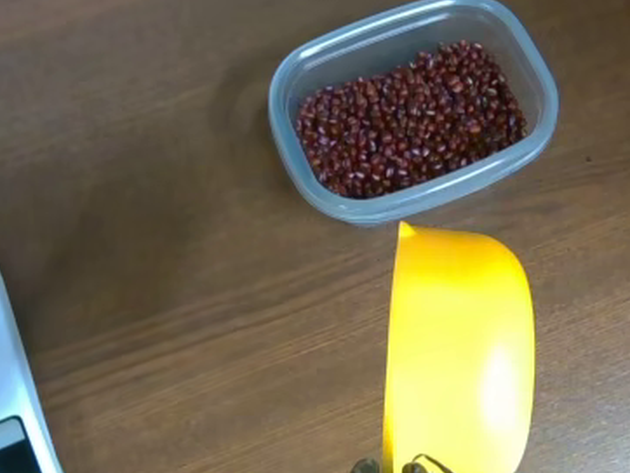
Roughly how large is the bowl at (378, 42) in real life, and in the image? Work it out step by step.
Real size ≈ 16.3 cm
Opposite edges: (280, 158), (541, 60)
Apparent size = √((541 − 280)² + (158 − 60)²) = 279 px
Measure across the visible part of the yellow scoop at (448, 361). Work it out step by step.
Real size ≈ 2.6 cm
Opposite edges: (389, 358), (533, 366)
Apparent size = √((533 − 389)² + (366 − 358)²) = 144 px
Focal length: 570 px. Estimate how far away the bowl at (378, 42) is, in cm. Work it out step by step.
Distance = focal length × real size ÷ apparent size = 570 × 16.3 ÷ 279 = 33.3 cm
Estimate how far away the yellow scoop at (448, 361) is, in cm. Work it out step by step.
Distance = focal length × real size ÷ apparent size = 570 × 2.6 ÷ 144 = 10.3 cm
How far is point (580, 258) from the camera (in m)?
0.380
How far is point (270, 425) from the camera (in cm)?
34.8
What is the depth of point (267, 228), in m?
0.380
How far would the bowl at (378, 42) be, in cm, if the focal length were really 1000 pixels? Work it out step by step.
Distance = focal length × real size ÷ apparent size = 1000 × 16.3 ÷ 279 = 58.4 cm
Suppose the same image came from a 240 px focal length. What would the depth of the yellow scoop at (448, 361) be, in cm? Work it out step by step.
Distance = focal length × real size ÷ apparent size = 240 × 2.6 ÷ 144 = 4.3 cm
